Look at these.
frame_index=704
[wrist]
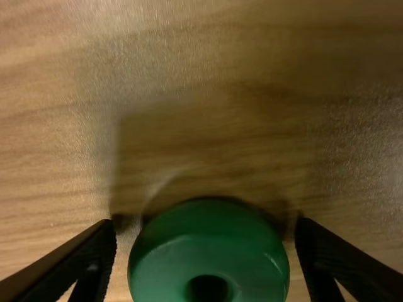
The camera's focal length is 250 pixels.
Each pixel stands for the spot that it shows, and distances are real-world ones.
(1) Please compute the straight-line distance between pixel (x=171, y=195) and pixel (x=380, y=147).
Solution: 0.072 meters
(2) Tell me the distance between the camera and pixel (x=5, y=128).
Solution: 0.081 meters
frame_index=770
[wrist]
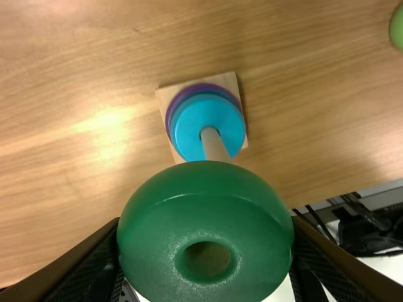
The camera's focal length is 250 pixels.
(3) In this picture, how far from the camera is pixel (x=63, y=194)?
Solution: 0.296 meters
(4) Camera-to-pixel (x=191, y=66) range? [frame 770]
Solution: 0.260 meters
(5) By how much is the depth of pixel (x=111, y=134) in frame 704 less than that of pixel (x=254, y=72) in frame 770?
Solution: 0.187 meters
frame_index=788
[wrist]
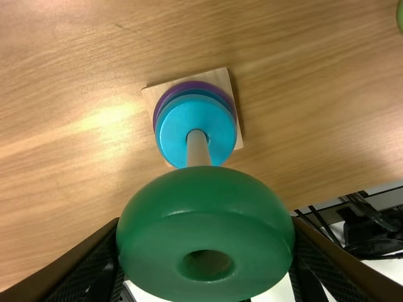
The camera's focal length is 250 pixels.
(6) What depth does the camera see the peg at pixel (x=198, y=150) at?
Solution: 0.147 meters
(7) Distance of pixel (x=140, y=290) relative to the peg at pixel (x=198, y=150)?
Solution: 0.295 meters
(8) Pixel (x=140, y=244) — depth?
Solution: 0.072 meters
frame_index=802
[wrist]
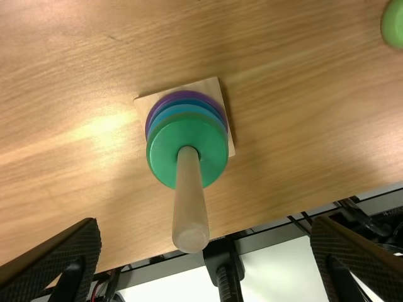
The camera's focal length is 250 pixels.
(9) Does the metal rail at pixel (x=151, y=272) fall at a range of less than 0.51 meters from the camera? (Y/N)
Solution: Y
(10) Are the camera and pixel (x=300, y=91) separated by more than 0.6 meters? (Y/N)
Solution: N
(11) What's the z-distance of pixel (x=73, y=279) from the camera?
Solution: 0.070 meters
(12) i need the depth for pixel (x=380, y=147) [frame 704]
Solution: 0.079 meters
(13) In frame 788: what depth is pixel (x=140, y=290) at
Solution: 0.346 meters
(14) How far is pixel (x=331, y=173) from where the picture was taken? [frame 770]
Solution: 0.316 meters
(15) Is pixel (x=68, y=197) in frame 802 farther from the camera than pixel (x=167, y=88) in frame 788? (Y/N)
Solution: Y
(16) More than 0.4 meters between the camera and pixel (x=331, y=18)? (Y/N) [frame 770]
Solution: N
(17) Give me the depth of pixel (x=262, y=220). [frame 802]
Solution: 0.314 meters
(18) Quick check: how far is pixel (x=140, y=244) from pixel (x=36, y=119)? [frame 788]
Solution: 0.246 meters
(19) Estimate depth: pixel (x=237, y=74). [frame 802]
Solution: 0.253 meters
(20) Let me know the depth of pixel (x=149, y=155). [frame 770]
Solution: 0.289 meters
